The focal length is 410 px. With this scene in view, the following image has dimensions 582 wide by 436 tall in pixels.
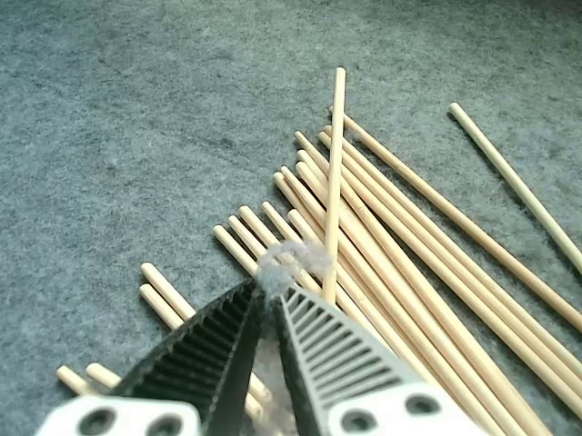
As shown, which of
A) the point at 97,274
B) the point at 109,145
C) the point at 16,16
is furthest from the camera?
the point at 16,16

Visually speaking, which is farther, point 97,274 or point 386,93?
point 386,93

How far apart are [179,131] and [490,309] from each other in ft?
0.580

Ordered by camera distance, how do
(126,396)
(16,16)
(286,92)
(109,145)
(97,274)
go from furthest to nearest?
(16,16)
(286,92)
(109,145)
(97,274)
(126,396)

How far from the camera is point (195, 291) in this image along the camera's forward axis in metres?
0.181

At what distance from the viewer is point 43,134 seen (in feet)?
0.731

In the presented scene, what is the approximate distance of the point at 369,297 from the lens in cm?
17.6

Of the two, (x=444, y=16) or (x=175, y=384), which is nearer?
(x=175, y=384)

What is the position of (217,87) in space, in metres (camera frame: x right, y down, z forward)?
(-0.043, -0.077, 0.242)

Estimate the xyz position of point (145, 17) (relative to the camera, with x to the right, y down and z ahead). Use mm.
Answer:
(-96, -133, 273)

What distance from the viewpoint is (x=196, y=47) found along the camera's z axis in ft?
0.852

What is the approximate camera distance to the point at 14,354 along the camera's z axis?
0.549ft

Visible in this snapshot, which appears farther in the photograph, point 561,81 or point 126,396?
point 561,81

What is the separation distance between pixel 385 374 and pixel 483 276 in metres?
0.116

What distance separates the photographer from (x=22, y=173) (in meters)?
0.210

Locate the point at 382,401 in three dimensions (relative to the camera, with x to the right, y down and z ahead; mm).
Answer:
(17, 33, 75)

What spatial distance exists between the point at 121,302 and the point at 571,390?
0.186 m

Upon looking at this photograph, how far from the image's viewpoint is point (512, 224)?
0.200 m

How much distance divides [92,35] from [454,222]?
9.68 inches

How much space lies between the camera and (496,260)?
0.626 feet

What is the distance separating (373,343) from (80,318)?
134 millimetres

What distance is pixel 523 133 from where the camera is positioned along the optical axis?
0.755 feet

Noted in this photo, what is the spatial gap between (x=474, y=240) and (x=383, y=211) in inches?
1.77
